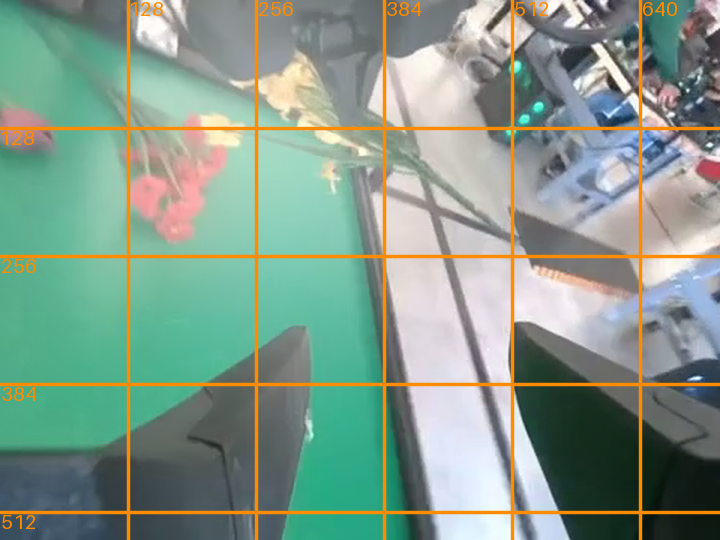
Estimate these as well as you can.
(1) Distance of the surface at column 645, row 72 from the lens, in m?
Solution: 3.09
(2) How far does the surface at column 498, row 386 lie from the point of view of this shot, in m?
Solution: 2.06
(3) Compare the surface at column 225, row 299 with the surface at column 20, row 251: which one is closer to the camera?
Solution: surface at column 20, row 251
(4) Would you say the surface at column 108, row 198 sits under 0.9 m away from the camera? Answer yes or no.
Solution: yes
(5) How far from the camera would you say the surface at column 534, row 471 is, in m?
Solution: 1.91
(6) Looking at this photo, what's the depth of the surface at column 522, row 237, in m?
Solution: 2.90
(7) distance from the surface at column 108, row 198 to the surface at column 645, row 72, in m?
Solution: 3.55
